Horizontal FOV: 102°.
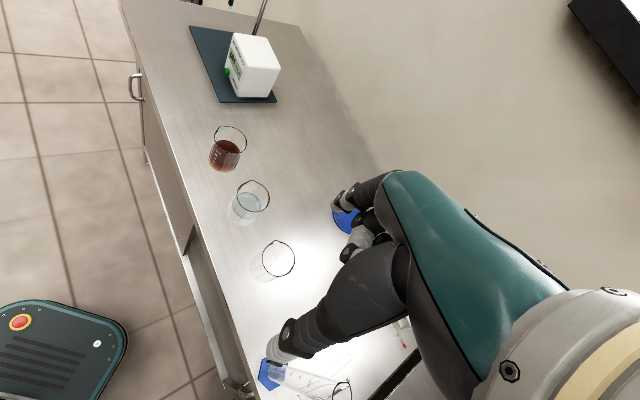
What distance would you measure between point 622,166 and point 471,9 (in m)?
0.472

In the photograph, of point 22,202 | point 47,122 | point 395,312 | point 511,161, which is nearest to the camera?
point 395,312

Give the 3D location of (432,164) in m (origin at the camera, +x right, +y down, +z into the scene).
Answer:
(0.346, -0.109, 0.794)

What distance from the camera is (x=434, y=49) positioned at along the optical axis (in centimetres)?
71.4

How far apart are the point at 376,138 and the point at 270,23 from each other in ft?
1.904

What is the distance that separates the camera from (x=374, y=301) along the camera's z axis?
9.6 cm

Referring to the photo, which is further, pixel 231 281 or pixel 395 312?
pixel 231 281

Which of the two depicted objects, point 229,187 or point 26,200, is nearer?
point 229,187

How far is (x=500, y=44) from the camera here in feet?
1.973

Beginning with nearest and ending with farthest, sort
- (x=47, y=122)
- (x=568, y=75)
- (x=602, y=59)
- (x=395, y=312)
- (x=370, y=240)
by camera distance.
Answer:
1. (x=395, y=312)
2. (x=370, y=240)
3. (x=602, y=59)
4. (x=568, y=75)
5. (x=47, y=122)

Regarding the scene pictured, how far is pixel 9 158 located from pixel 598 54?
200.0 cm

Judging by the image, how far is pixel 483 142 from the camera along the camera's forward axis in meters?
0.674

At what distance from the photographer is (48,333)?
83.1 centimetres

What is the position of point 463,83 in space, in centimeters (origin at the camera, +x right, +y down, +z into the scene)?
(37.7, -30.6, 67.9)

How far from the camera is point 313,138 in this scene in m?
0.834

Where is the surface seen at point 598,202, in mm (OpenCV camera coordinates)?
(579, 5, 538)

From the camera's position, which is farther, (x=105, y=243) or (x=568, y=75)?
(x=105, y=243)

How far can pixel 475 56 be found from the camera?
64.5 centimetres

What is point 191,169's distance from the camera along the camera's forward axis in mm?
597

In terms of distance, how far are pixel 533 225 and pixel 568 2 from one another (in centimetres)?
46.8

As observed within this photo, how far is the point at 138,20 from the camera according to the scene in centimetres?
68.2

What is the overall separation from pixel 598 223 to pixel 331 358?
64.2 cm

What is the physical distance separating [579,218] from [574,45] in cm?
35.7
